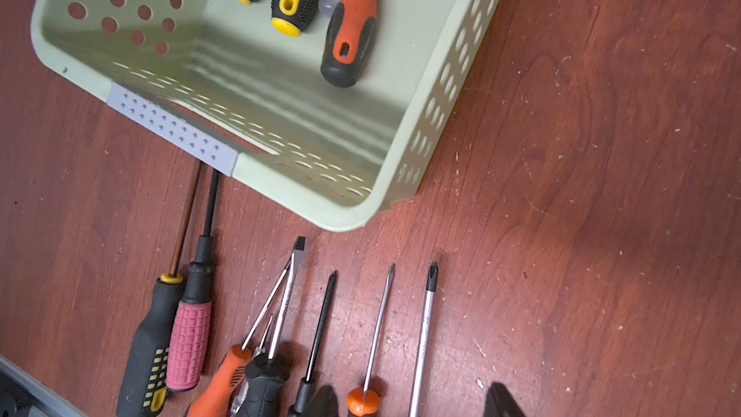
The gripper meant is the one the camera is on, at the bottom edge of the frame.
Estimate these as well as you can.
offset from gripper axis to the pale green bin @ (253, 68): left by 11.4 centimetres, up by 5.7 centimetres
the teal-handled screwdriver @ (267, 373) horizontal side vs hand: left
the orange screwdriver @ (355, 15) horizontal side vs hand: left
